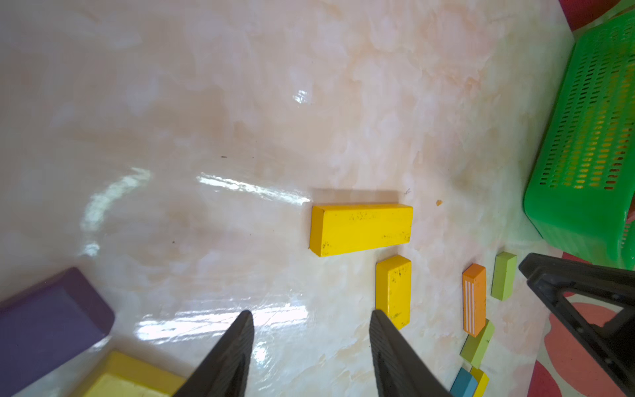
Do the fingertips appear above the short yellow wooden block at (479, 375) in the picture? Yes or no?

Yes

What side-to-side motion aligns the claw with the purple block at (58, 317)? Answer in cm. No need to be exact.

Left 10 cm

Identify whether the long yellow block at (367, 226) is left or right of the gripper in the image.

Right

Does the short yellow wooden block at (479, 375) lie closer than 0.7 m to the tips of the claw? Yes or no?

Yes

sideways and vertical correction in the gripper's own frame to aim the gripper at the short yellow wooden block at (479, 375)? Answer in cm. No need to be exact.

Right 24 cm, down 27 cm

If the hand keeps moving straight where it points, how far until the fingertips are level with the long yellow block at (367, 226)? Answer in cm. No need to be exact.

7 cm

